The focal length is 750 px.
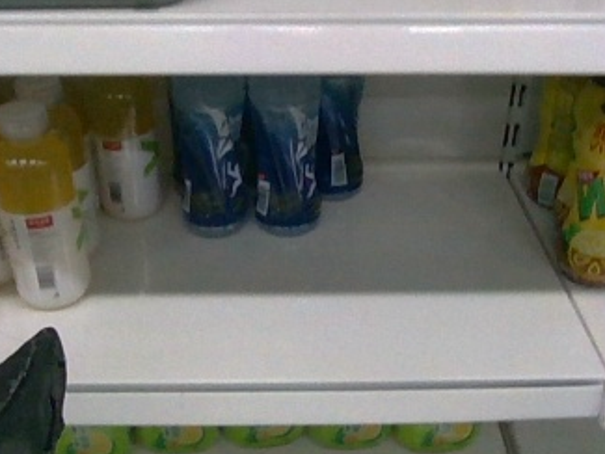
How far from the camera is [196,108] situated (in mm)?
694

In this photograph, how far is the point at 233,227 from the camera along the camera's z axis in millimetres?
760

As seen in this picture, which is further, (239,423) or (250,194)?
(250,194)

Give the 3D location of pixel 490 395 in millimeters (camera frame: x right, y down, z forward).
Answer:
(148, 132, 598)

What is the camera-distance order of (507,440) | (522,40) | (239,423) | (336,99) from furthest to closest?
(507,440) > (336,99) > (239,423) > (522,40)

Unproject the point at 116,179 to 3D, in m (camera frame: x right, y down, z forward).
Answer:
(-0.188, -0.049, 0.750)

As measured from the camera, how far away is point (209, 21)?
427mm

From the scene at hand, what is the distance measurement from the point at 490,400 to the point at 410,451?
0.29 m

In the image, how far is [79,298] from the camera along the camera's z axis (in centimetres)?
66.9

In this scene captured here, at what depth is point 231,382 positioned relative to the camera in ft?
1.95

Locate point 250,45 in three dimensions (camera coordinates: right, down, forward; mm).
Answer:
(-30, -106, 427)

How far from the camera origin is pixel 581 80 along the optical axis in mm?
699

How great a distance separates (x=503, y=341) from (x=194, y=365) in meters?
0.26

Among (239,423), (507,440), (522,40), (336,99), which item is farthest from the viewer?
(507,440)

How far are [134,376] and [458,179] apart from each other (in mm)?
443

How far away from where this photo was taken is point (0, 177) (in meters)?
0.60

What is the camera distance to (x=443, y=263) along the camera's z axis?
0.73 meters

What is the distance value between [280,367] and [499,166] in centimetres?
41.2

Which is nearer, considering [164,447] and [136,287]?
[136,287]

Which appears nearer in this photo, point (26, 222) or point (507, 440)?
point (26, 222)

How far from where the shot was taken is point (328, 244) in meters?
0.76

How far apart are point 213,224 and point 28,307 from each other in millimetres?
192

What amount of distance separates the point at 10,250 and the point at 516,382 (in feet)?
1.41
